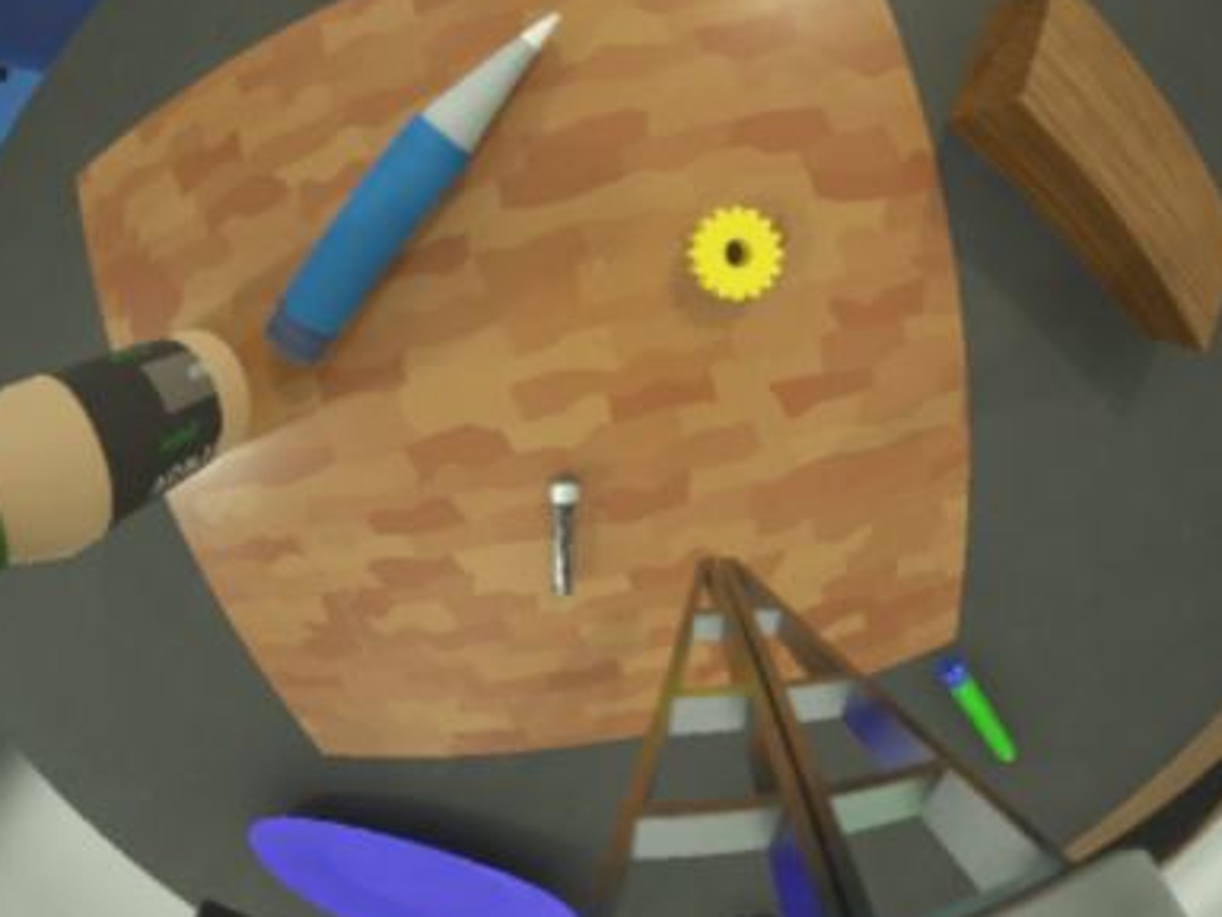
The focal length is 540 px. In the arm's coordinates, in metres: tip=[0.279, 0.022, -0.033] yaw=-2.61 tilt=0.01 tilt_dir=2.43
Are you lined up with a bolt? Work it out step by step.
Bolt: pixel (564, 530)
Spot straight below the gripper: (693, 496)
Gap right in the picture ≈ -0.036 m
Gap up in the picture ≈ -0.006 m
Picture right, in the arm's axes = (cos(yaw), sin(yaw)) = (cos(-2.61), sin(-2.61)) = (-0.862, -0.507)
Picture up, in the arm's axes = (-sin(yaw), cos(yaw)) = (0.507, -0.862)
Move = gap right × picture right + gap up × picture up = -0.036 × (-0.862, -0.507) + (-0.006) × (0.507, -0.862) = (0.028, 0.023) m
Goal = tip + move = (0.279, 0.022) + (0.028, 0.023) = (0.307, 0.045) m
Length of the move = √(0.028² + 0.023²) = 0.036 m
Lined up (within 0.02 m)? 0.036 ≥ 0.02, so no
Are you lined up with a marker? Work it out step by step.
Marker: pixel (393, 205)
Spot straight below the gripper: (693, 496)
Gap right in the picture ≈ -0.073 m
Gap up in the picture ≈ 0.080 m
Picture right, in the arm's axes = (cos(yaw), sin(yaw)) = (cos(-2.61), sin(-2.61)) = (-0.862, -0.507)
Picture up, in the arm's axes = (-sin(yaw), cos(yaw)) = (0.507, -0.862)
Move = gap right × picture right + gap up × picture up = -0.073 × (-0.862, -0.507) + 0.080 × (0.507, -0.862) = (0.103, -0.032) m
Goal = tip + move = (0.279, 0.022) + (0.103, -0.032) = (0.382, -0.010) m
Length of the move = √(0.103² + (-0.032)²) = 0.108 m
Lined up (within 0.02 m)? 0.108 ≥ 0.02, so no
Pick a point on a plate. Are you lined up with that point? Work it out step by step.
Plate: pixel (412, 886)
Spot straight below the gripper: (693, 496)
Gap right in the picture ≈ -0.143 m
Gap up in the picture ≈ -0.286 m
Picture right, in the arm's axes = (cos(yaw), sin(yaw)) = (cos(-2.61), sin(-2.61)) = (-0.862, -0.507)
Picture up, in the arm's axes = (-sin(yaw), cos(yaw)) = (0.507, -0.862)
Move = gap right × picture right + gap up × picture up = -0.143 × (-0.862, -0.507) + (-0.286) × (0.507, -0.862) = (-0.022, 0.319) m
Goal = tip + move = (0.279, 0.022) + (-0.022, 0.319) = (0.257, 0.341) m
Length of the move = √((-0.022)² + 0.319²) = 0.320 m
Lined up (within 0.02 m)? 0.320 ≥ 0.02, so no
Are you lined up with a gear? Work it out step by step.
Gear: pixel (755, 253)
Spot straight below the gripper: (693, 496)
Gap right in the picture ≈ 0.011 m
Gap up in the picture ≈ 0.068 m
Picture right, in the arm's axes = (cos(yaw), sin(yaw)) = (cos(-2.61), sin(-2.61)) = (-0.862, -0.507)
Picture up, in the arm's axes = (-sin(yaw), cos(yaw)) = (0.507, -0.862)
Move = gap right × picture right + gap up × picture up = 0.011 × (-0.862, -0.507) + 0.068 × (0.507, -0.862) = (0.025, -0.064) m
Goal = tip + move = (0.279, 0.022) + (0.025, -0.064) = (0.304, -0.042) m
Length of the move = √(0.025² + (-0.064)²) = 0.069 m
Lined up (within 0.02 m)? 0.069 ≥ 0.02, so no
